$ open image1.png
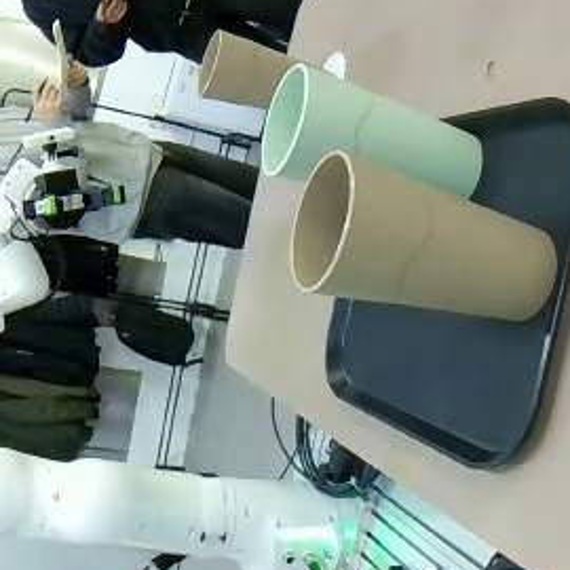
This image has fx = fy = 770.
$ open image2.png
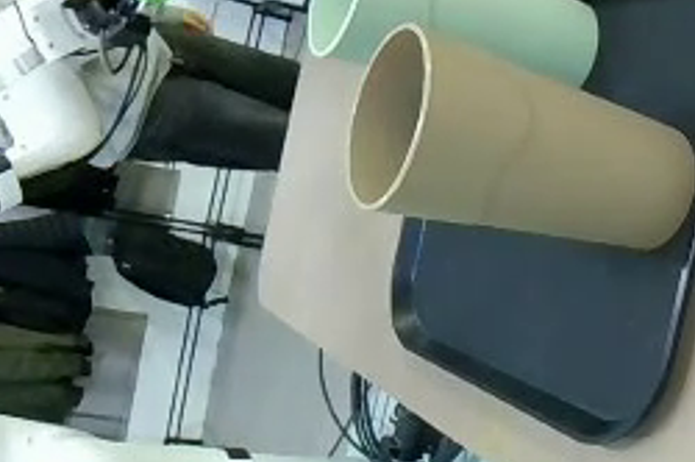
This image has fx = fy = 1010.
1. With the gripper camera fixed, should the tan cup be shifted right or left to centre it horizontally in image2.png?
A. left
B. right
A
